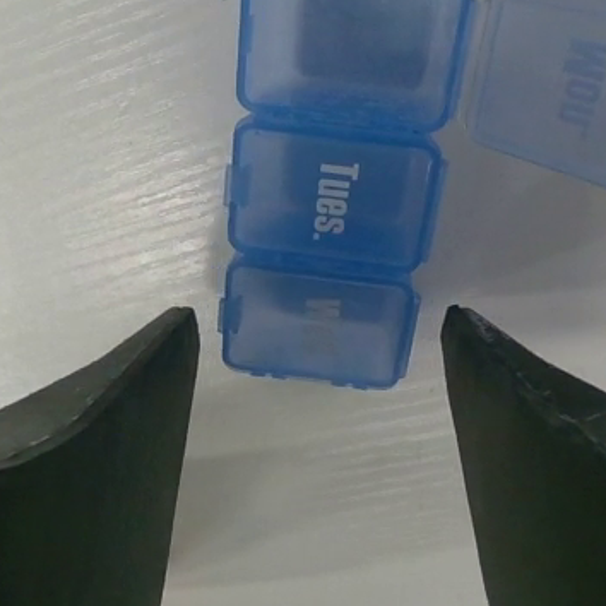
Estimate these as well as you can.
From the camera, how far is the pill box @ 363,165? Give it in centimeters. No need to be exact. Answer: Roughly 12 cm.
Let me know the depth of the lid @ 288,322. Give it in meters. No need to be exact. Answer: Roughly 0.14 m.
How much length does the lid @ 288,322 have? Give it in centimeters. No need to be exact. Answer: Roughly 4 cm.
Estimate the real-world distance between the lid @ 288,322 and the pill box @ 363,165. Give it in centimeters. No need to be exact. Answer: Roughly 4 cm.
